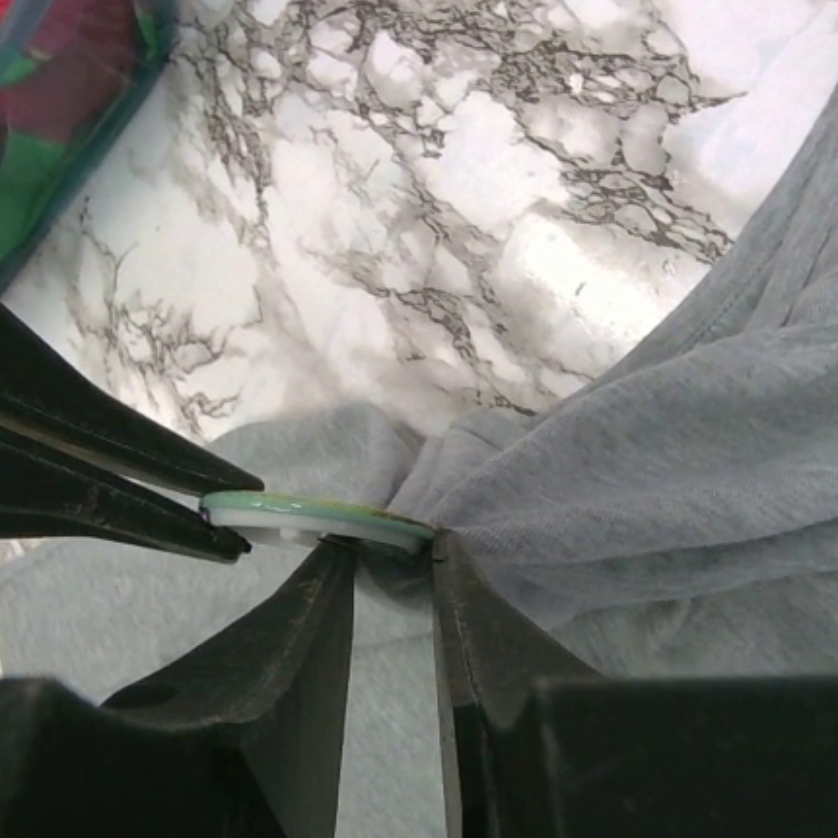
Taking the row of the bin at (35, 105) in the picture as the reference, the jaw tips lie below it.
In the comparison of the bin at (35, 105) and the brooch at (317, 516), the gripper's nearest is the brooch.
